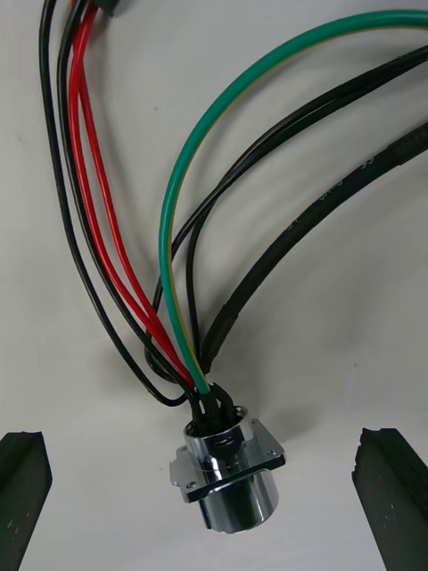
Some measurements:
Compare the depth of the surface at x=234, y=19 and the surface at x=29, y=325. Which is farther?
Depth comparison of the surface at x=234, y=19 and the surface at x=29, y=325: the farther is the surface at x=29, y=325.
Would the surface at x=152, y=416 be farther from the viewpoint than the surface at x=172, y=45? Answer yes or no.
Yes.
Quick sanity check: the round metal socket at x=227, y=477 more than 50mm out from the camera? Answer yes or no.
Yes.
